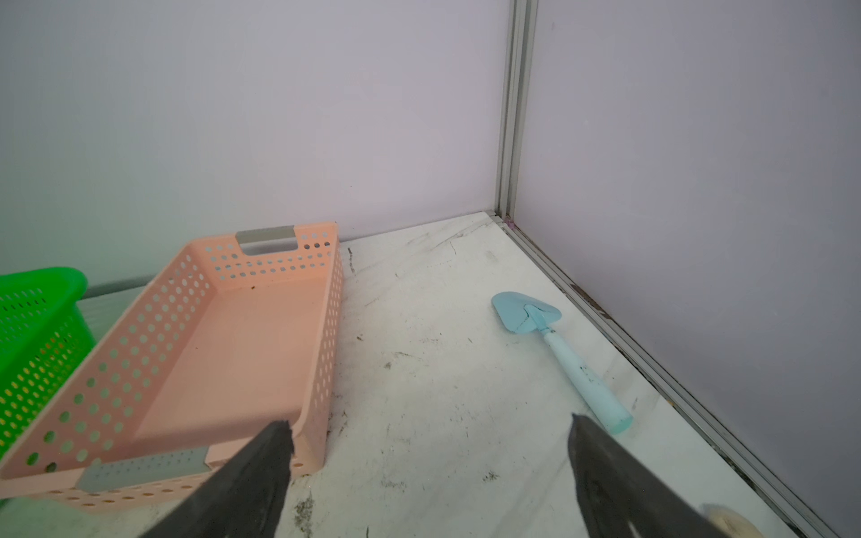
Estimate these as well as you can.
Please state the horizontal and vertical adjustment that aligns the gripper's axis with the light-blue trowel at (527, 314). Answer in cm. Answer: It's 12.4 cm to the right and 12.6 cm down in the gripper's frame.
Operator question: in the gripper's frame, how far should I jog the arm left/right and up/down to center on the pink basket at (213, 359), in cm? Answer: To line the gripper up with the pink basket at (213, 359) in its own frame, it should move 25.2 cm to the left and 17.6 cm down.
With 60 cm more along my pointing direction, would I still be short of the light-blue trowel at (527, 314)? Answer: No.
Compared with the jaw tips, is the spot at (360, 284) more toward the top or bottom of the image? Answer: The spot at (360, 284) is closer to the top edge than the jaw tips.
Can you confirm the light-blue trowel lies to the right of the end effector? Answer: Yes.
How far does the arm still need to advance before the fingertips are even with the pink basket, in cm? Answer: 21.5 cm in the pointing direction.
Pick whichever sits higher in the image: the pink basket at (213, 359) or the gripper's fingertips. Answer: The pink basket at (213, 359) is higher in the image.
